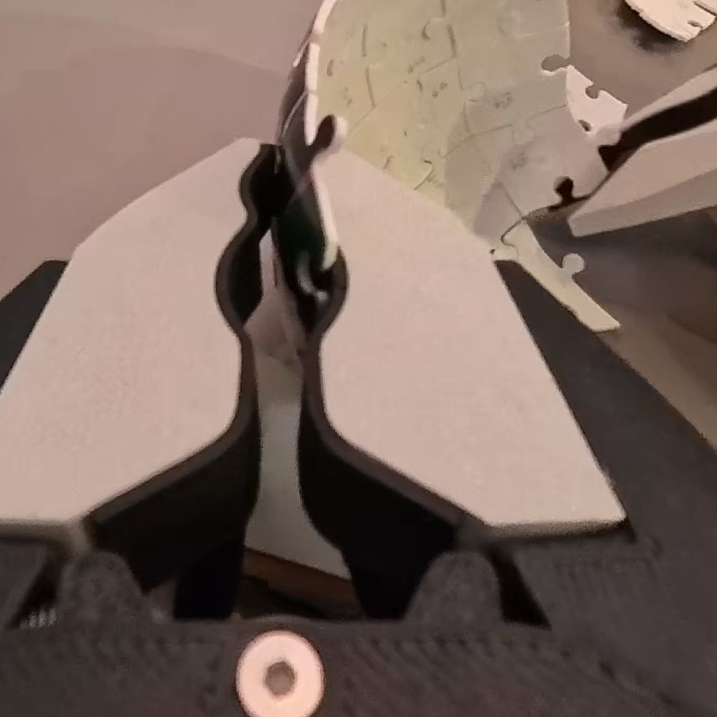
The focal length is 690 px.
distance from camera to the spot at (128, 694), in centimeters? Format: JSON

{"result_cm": 5.4}

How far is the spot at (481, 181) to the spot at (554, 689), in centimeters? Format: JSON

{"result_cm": 15.5}

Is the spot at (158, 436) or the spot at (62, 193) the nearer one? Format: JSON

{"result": "spot at (158, 436)"}

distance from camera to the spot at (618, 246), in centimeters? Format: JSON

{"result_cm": 22.6}

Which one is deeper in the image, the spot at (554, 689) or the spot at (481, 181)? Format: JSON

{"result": "spot at (481, 181)"}

